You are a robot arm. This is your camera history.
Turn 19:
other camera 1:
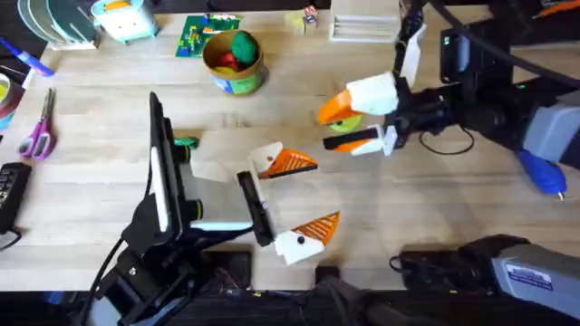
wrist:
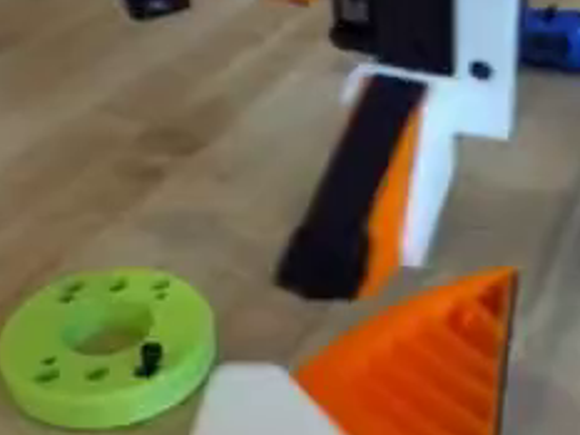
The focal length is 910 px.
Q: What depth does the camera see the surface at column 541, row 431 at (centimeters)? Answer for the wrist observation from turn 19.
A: 37
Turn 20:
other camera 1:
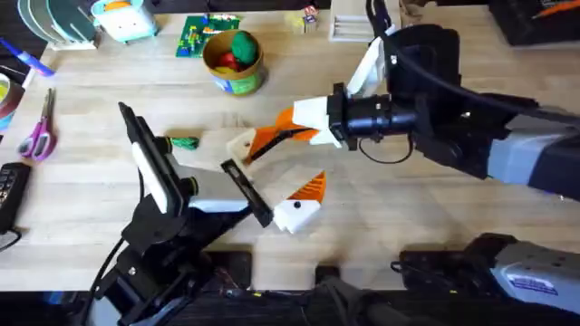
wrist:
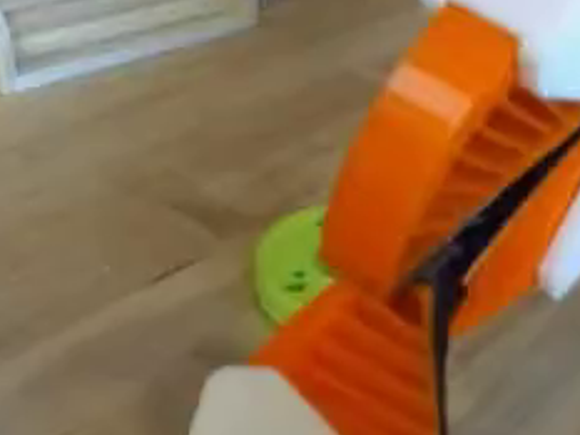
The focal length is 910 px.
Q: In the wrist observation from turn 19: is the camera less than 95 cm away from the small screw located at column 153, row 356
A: Yes.
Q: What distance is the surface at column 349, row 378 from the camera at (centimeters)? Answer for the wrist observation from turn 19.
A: 13
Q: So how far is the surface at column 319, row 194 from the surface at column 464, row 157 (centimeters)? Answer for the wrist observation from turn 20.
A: 33
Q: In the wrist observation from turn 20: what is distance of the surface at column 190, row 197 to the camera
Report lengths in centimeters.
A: 50
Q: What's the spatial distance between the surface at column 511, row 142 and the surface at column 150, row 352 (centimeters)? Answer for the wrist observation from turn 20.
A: 25
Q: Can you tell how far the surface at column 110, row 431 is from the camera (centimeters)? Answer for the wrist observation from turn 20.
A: 37
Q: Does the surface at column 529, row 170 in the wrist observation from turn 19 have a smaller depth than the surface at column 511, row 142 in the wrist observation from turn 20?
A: No.
